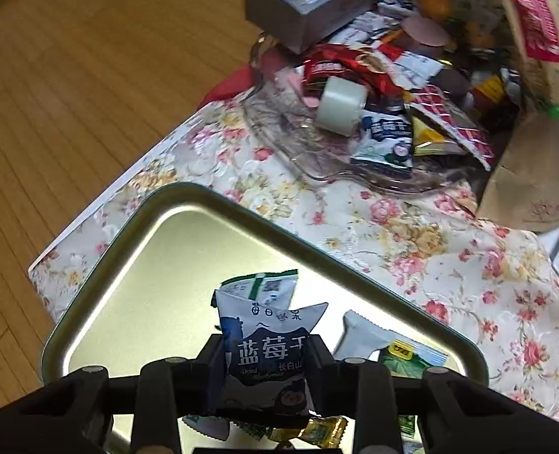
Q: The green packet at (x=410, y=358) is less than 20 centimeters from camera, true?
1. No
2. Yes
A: 1
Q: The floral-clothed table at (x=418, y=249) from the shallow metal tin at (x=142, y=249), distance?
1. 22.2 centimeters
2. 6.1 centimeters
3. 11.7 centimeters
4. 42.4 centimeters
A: 1
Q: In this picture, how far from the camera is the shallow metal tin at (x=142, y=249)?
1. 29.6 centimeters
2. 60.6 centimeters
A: 1
